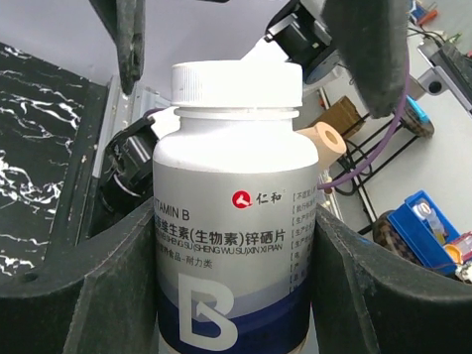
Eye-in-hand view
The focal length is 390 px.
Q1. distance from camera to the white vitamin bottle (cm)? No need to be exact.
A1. 10 cm

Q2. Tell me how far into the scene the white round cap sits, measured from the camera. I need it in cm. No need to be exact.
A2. 10 cm

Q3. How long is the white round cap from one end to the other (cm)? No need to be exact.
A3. 4 cm

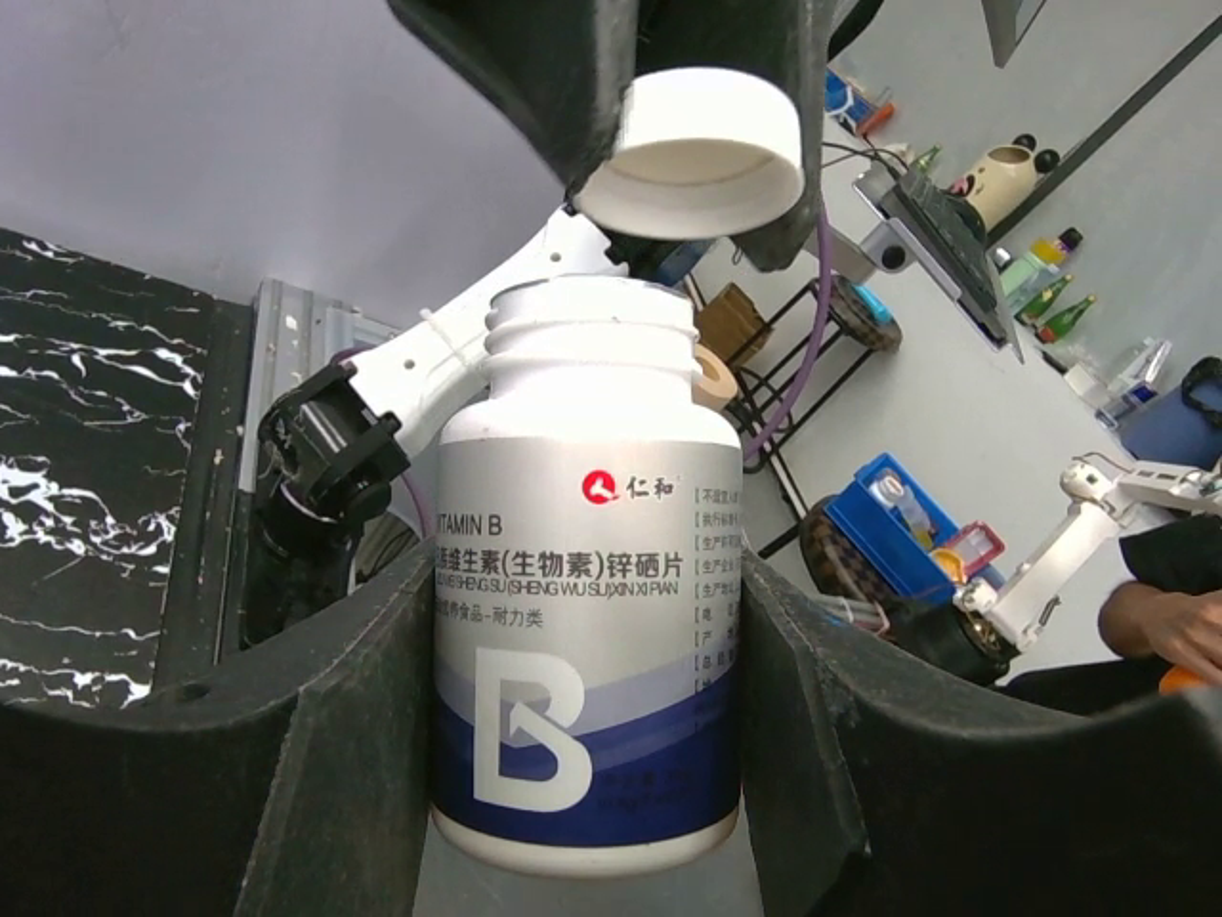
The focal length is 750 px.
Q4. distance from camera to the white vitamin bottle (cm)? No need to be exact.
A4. 10 cm

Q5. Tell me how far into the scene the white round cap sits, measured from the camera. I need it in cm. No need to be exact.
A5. 12 cm

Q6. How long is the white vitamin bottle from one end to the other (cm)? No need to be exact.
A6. 8 cm

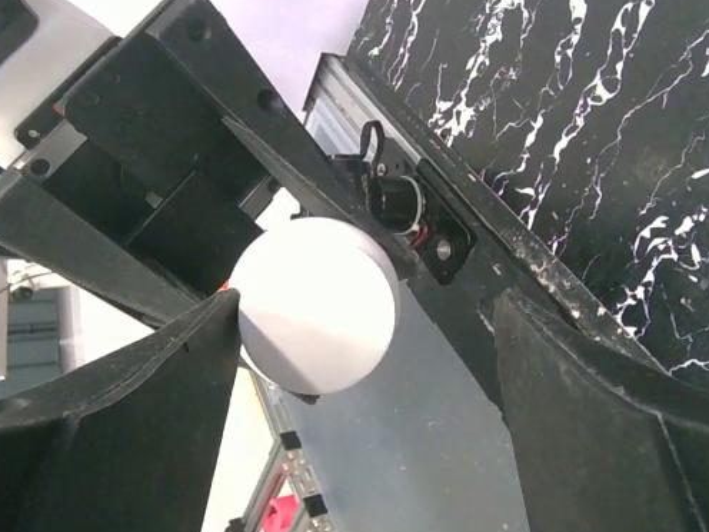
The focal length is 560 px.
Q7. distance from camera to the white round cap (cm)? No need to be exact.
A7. 14 cm

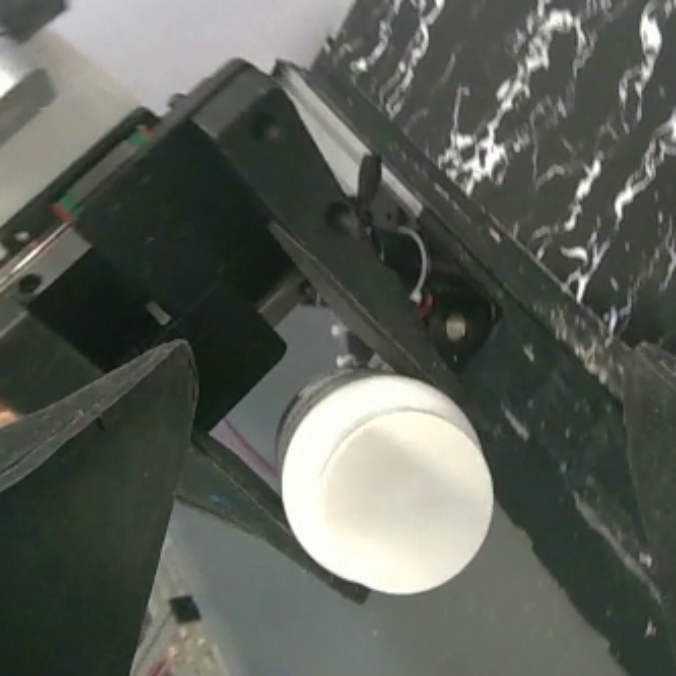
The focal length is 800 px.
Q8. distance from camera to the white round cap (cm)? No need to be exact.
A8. 17 cm

